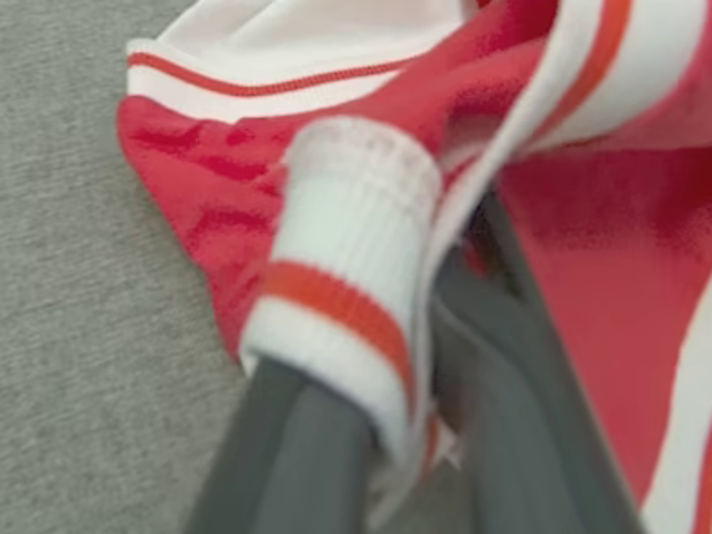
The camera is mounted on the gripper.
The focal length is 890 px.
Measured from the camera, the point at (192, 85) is 17.6 cm away.
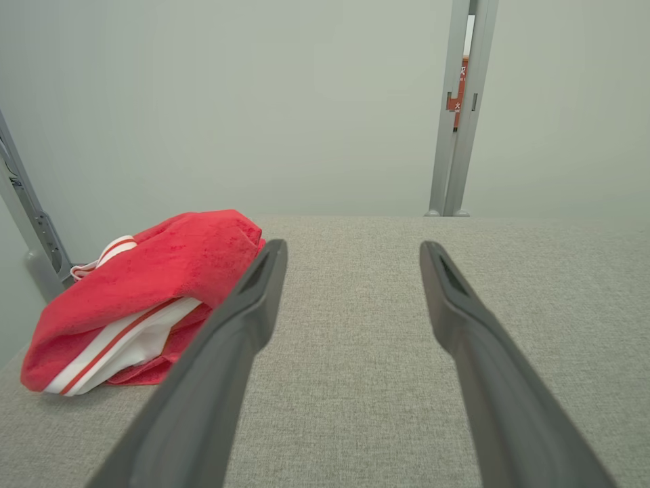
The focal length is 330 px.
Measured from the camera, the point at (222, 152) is 73.8 cm away.
